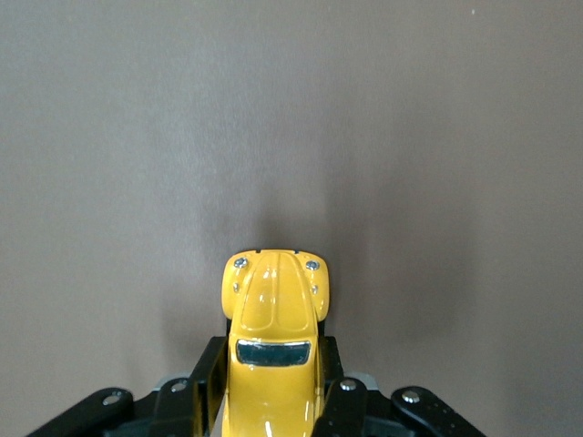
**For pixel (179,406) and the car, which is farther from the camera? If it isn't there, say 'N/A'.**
the car

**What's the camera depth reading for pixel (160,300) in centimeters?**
about 16.7 centimeters

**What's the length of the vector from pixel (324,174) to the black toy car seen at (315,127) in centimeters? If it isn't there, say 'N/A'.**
N/A

